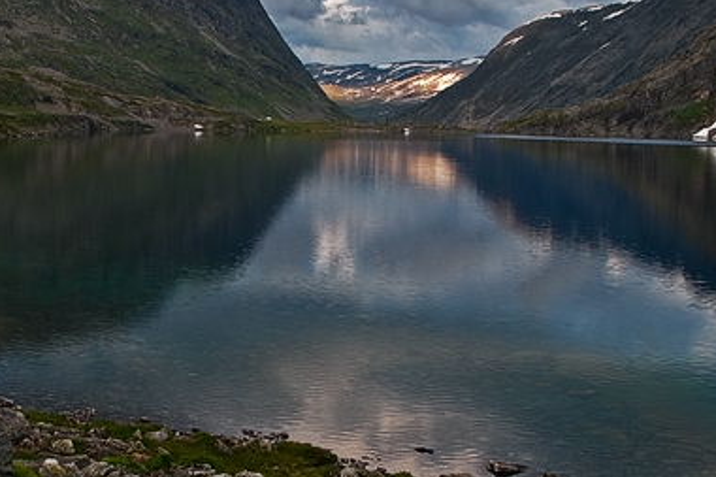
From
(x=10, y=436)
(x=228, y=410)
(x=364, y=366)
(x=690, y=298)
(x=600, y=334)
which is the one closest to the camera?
(x=10, y=436)

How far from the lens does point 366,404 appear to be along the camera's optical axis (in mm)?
49741

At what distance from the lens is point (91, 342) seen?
58128 mm

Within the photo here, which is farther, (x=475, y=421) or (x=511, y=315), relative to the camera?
(x=511, y=315)

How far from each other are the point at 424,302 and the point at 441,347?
1448 centimetres

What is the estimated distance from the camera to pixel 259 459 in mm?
37741

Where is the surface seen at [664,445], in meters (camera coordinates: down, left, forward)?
(9.91, -14.35, 46.38)

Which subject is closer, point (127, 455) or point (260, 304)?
point (127, 455)

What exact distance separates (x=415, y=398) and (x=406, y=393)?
0.99 m

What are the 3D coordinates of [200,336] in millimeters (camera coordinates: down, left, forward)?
(6560, 10471, 61530)

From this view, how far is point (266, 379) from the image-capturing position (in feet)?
173

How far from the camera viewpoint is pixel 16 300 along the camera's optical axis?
2691 inches

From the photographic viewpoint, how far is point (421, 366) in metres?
57.2

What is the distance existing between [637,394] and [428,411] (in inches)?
511

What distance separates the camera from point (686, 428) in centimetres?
4908

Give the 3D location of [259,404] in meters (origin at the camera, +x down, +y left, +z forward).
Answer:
(8.68, 5.16, 48.37)

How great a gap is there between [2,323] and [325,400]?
82.4 feet

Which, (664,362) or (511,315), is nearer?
(664,362)

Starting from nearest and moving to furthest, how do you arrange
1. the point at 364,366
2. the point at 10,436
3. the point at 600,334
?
the point at 10,436 < the point at 364,366 < the point at 600,334

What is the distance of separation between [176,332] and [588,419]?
89.3ft

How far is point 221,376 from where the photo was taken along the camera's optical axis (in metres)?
52.9

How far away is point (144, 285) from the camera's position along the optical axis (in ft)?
254

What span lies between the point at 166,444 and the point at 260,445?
14.2ft
